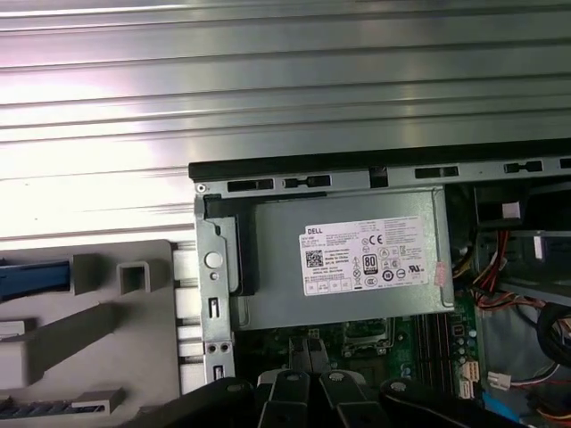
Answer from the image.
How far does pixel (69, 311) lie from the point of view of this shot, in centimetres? 35.5
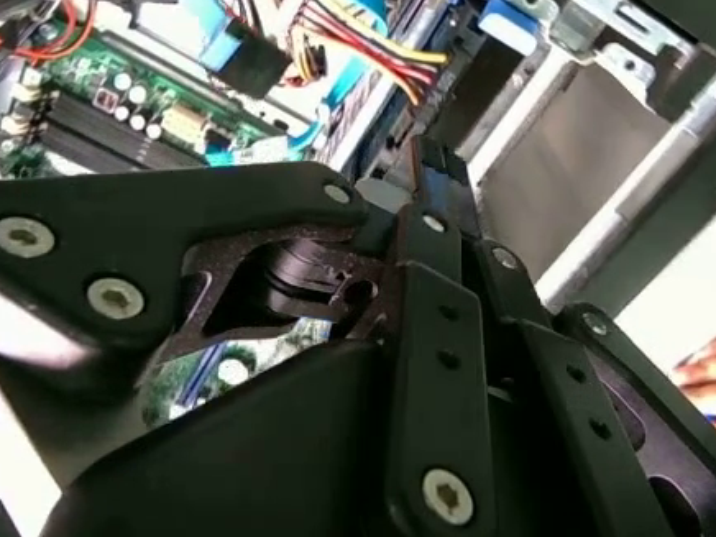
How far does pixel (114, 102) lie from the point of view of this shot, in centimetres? 34.1
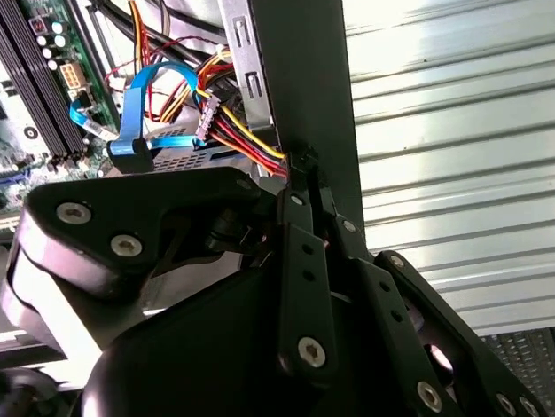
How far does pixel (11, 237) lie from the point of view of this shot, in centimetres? 37.6
